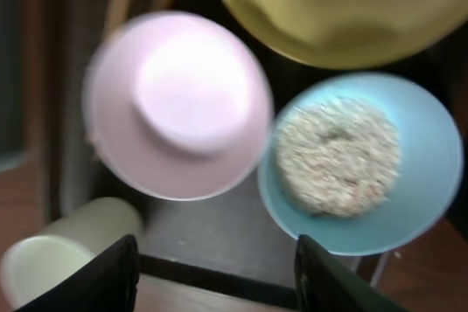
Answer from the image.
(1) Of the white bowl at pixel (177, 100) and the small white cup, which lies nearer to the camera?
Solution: the small white cup
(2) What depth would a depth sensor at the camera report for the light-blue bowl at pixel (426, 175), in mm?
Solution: 191 mm
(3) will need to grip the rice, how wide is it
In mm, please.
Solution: 92 mm
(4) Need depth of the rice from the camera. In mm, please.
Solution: 208 mm
